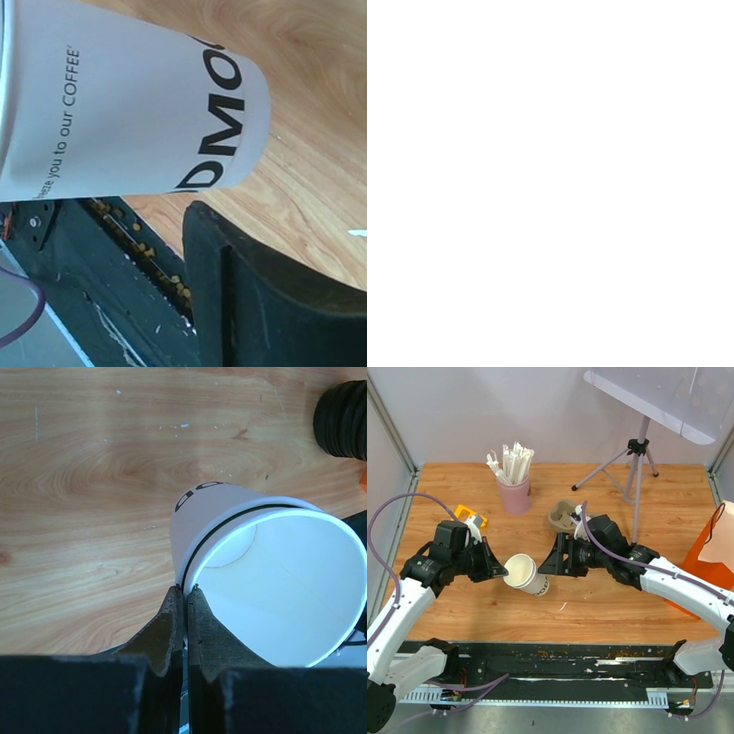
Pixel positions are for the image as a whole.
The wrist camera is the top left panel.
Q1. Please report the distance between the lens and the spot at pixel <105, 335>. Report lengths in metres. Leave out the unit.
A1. 0.430

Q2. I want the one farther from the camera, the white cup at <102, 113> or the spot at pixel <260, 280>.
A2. white cup at <102, 113>

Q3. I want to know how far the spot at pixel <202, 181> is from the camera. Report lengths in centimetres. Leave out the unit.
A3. 20.4

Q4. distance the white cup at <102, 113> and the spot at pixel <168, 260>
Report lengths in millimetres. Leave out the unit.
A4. 254

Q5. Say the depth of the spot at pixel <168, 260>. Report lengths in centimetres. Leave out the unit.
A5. 39.8

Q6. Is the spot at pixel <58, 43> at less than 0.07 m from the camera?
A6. no

